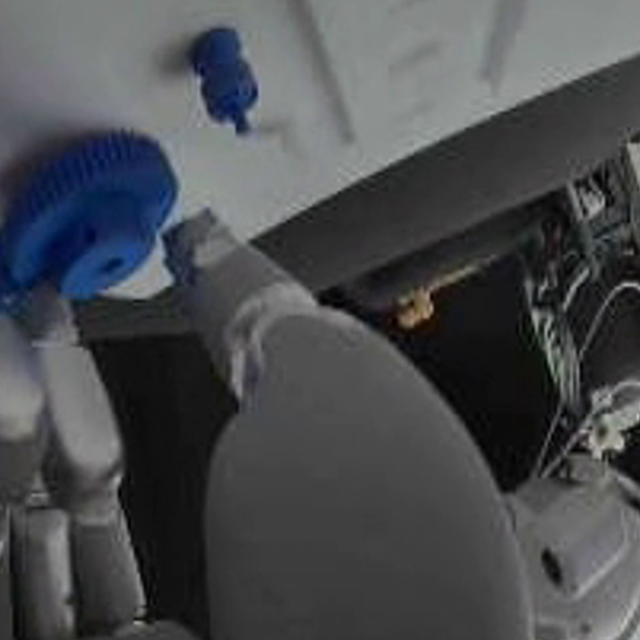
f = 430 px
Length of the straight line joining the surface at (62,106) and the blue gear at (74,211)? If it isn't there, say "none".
From the surface at (62,106) to the blue gear at (74,211) it is 1.1 inches.
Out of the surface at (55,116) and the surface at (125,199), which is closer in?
Of the surface at (55,116) and the surface at (125,199), the shallower in depth is the surface at (55,116).
